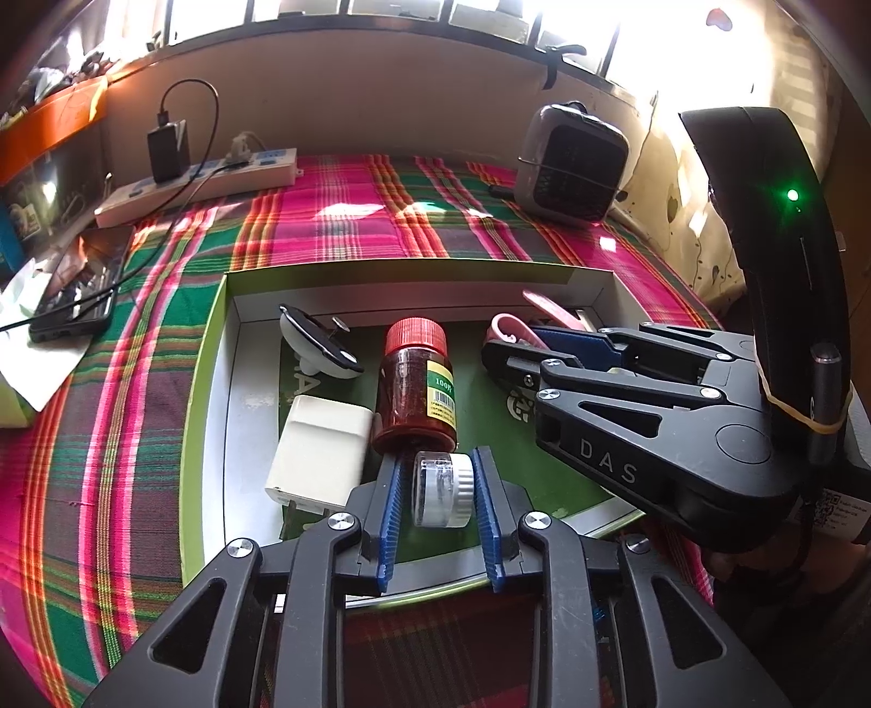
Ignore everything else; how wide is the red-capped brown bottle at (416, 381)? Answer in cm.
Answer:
2.9 cm or so.
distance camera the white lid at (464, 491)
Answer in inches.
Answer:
4.1 in.
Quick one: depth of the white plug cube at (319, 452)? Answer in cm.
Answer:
10.9 cm or so.
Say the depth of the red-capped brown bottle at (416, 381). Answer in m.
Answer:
It's about 0.122 m away.
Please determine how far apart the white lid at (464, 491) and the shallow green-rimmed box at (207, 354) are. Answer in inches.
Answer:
Close to 4.4 in.
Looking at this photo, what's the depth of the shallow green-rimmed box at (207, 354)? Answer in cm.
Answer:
Roughly 11.3 cm from the viewpoint.
